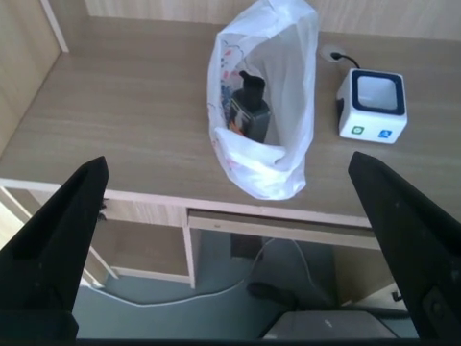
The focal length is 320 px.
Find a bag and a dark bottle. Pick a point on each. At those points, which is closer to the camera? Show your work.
Bag: at (267, 42), depth ≈ 62.0 cm
Dark bottle: at (250, 111), depth ≈ 47.1 cm
Compare the depths: 47.1 < 62.0
Closer to the camera: dark bottle
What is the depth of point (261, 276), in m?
1.137
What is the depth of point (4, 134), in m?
0.552
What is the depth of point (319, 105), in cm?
61.4
